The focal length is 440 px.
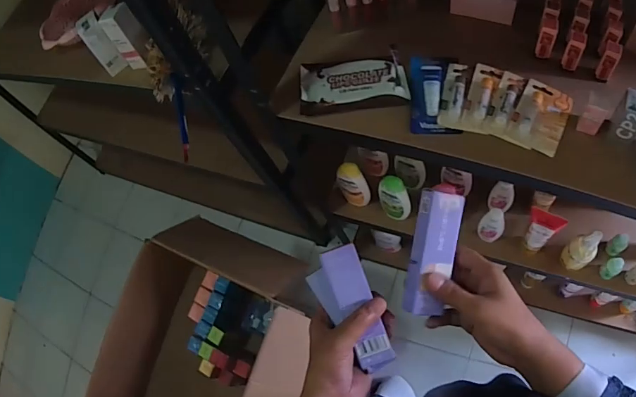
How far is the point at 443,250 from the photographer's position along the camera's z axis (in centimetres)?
36.7

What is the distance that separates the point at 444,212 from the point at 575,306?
1.075m

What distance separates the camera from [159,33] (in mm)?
568

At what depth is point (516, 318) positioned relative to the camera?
1.060 ft

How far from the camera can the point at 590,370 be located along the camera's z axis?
0.304 metres

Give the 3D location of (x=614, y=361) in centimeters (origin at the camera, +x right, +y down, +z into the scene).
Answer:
(93.4, 52.5, 108.0)

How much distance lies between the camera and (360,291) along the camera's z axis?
0.382 meters

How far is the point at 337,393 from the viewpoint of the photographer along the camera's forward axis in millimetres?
362

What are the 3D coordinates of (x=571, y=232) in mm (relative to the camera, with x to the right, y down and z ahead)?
(541, 67, 817)

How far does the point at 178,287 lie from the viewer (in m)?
0.988

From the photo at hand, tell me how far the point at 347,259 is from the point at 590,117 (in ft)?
1.260

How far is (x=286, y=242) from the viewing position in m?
1.520

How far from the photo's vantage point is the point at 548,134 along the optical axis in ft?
1.752

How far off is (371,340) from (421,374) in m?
0.984

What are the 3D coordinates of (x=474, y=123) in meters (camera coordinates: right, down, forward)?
(0.212, -0.106, 0.564)
